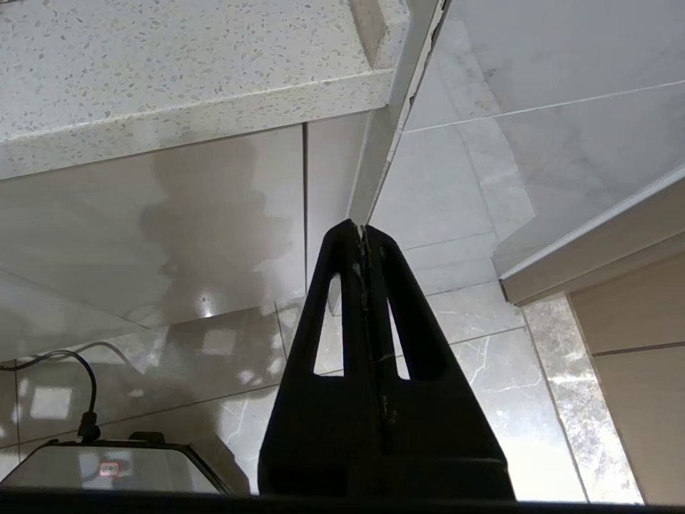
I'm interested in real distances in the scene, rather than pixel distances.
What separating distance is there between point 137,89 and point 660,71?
388 millimetres

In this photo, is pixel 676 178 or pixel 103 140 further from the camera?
pixel 676 178

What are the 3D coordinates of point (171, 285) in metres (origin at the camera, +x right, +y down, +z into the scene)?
(-0.288, 0.048, 0.754)

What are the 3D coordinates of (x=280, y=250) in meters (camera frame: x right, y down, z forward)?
(-0.099, -0.009, 0.718)

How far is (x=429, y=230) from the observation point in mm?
647

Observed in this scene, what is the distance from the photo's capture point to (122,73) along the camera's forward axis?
0.264 m

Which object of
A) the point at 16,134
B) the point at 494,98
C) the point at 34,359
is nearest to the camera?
the point at 16,134

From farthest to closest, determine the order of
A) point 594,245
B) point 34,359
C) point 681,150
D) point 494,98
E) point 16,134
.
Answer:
point 34,359
point 594,245
point 681,150
point 494,98
point 16,134

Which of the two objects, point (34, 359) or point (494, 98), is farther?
point (34, 359)

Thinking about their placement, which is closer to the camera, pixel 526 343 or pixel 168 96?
pixel 168 96

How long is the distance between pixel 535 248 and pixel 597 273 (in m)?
0.117

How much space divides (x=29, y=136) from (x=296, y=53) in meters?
0.163

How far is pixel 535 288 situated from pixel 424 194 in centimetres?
63.1

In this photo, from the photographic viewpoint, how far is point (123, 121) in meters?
0.258

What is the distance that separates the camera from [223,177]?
0.425 meters

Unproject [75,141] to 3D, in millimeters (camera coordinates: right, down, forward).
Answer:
(-162, -70, 267)

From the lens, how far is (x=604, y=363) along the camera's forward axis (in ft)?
3.617

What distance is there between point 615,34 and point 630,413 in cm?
102.0

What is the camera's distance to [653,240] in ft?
2.335

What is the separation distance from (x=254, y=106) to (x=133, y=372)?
0.984 meters

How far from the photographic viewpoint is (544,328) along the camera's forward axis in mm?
1128

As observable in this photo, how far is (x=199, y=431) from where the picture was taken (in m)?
1.052

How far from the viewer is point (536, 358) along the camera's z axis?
110.9cm
